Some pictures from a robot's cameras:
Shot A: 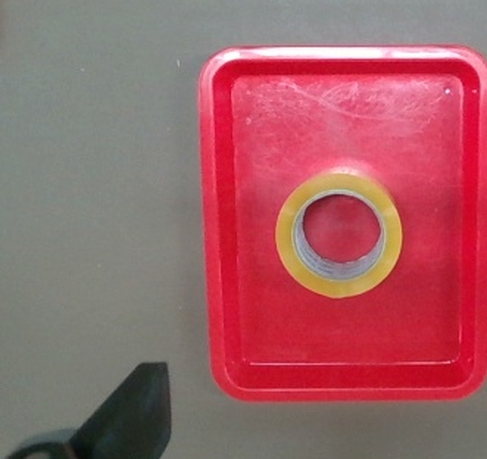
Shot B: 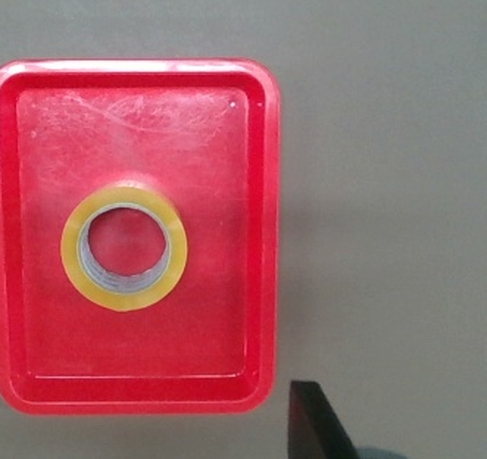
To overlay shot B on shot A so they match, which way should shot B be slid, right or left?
right

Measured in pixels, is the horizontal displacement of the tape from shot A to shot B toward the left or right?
left

